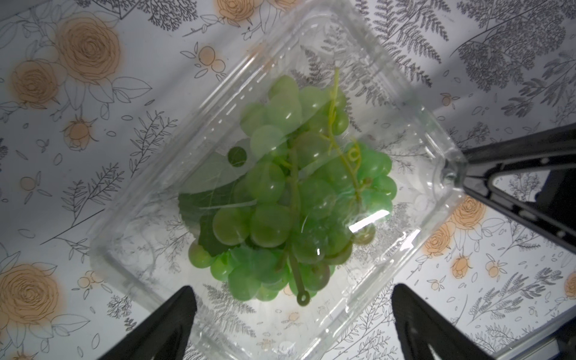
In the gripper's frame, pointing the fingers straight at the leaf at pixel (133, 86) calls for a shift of 11.3 cm left and 7.8 cm up.
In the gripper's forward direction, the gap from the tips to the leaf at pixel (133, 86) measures 9.4 cm.
